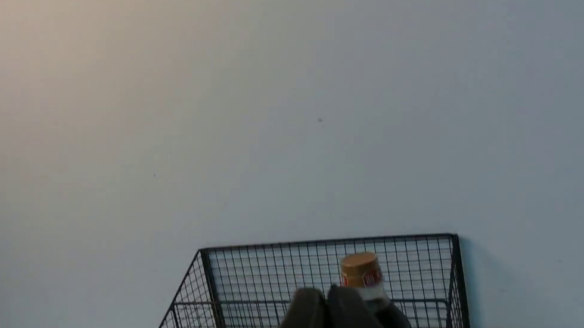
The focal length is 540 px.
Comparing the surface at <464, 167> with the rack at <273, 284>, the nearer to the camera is the surface at <464, 167>.
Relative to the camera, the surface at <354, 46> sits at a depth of 619 mm.
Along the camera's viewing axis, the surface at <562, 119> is 557 mm out.
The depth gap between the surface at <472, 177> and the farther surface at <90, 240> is 250 mm.
